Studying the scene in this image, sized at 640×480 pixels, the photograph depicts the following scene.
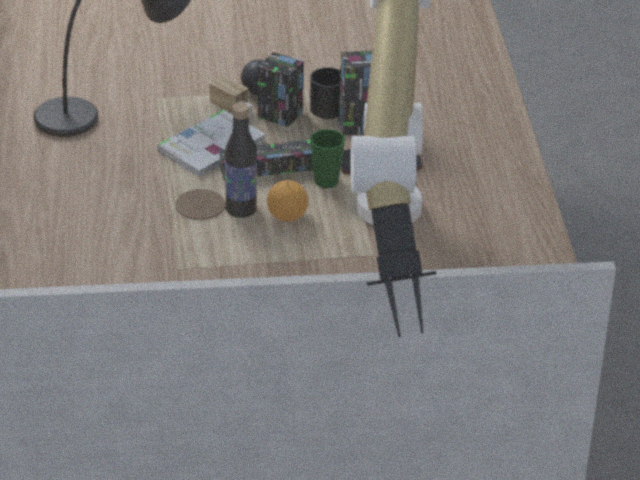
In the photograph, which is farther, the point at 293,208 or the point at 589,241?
the point at 589,241

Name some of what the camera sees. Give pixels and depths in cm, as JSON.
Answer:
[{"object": "coaster", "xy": [200, 204], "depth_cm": 359.1}, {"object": "bottle", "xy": [241, 166], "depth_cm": 349.4}]

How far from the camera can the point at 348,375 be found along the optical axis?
332.4cm

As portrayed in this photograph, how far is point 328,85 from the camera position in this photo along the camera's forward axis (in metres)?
3.872

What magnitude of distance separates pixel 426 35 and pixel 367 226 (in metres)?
0.704

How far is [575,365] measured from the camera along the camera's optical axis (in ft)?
11.028

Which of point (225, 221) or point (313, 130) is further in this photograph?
point (313, 130)

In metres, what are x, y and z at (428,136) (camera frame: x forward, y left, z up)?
(3.795, -0.218, 0.208)

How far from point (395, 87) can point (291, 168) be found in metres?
0.571

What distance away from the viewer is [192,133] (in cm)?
375.8

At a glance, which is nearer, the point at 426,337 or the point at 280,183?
the point at 426,337

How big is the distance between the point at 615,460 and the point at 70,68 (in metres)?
1.458

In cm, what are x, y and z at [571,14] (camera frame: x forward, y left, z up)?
(567.3, -75.5, 67.7)

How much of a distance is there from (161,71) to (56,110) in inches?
10.59

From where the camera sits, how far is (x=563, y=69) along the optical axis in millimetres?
5428

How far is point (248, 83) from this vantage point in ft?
12.666

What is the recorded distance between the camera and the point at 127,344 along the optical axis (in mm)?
3232

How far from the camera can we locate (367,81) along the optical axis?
372.1 centimetres
